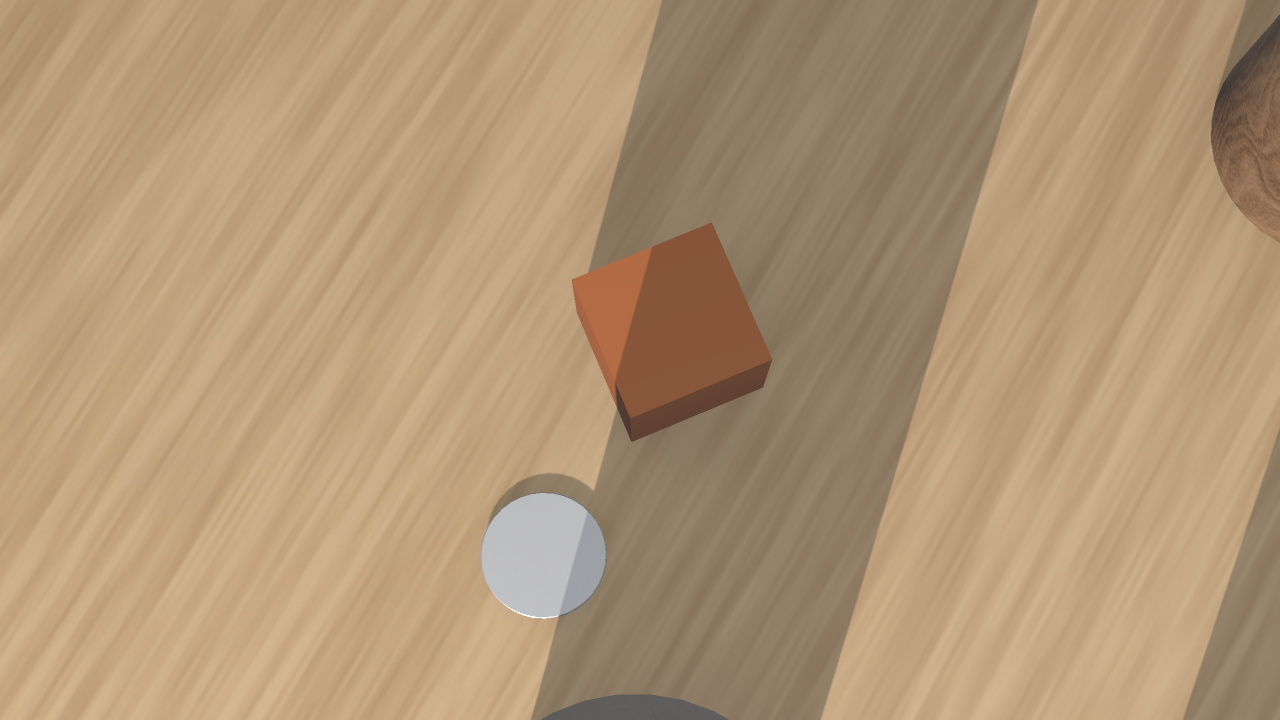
Measured point to point, the coin at pixel (543, 555) and the cube at pixel (671, 331) are 6 centimetres apart.
The range from the camera to the coin at pixel (543, 555) is 39 centimetres.
The cube at pixel (671, 331) appears at a camera distance of 37 centimetres.
Along the camera's viewing axis, point (458, 592) is 39 centimetres out.
